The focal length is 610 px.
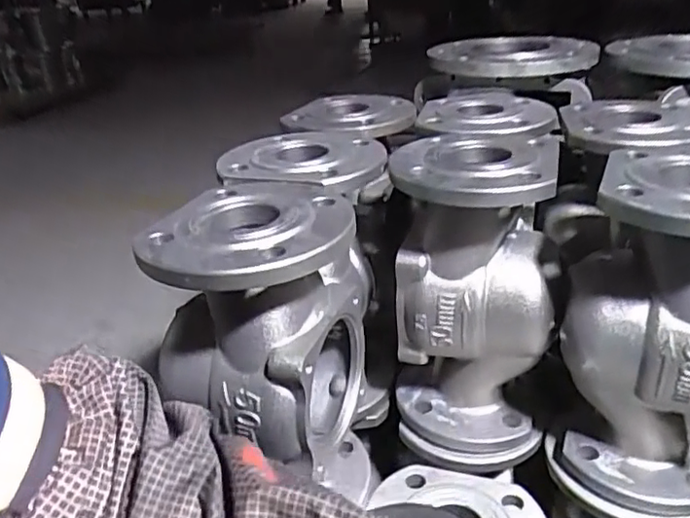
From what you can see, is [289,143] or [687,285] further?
[289,143]

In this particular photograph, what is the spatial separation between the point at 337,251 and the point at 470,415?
11.40 inches

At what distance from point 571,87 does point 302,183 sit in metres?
0.388

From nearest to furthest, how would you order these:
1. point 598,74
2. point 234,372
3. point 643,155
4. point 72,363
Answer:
1. point 72,363
2. point 234,372
3. point 643,155
4. point 598,74

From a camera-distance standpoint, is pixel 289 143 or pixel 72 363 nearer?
pixel 72 363

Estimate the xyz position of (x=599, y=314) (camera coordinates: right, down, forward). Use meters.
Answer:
(0.204, 0.044, 0.494)

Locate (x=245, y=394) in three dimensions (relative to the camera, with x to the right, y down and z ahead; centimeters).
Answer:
(-7.2, 9.8, 44.0)

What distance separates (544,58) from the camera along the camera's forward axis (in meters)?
0.691

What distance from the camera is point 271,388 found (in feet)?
1.426

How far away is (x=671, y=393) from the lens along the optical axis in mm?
478

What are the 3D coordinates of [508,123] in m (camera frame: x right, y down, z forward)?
(0.160, -0.133, 0.601)

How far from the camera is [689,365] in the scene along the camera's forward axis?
45.8 centimetres

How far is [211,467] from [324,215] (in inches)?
9.20

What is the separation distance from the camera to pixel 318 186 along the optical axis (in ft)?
1.647

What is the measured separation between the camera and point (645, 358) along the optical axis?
1.573ft

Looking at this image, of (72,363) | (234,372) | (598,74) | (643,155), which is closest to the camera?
(72,363)

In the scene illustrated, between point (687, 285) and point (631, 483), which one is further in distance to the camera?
point (631, 483)

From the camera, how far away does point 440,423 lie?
0.616 meters

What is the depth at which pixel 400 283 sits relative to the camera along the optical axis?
56.1 cm

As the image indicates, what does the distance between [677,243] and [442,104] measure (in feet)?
1.005

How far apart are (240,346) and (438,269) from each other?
19.7cm

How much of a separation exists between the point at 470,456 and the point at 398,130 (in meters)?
0.336

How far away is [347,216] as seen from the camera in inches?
17.08
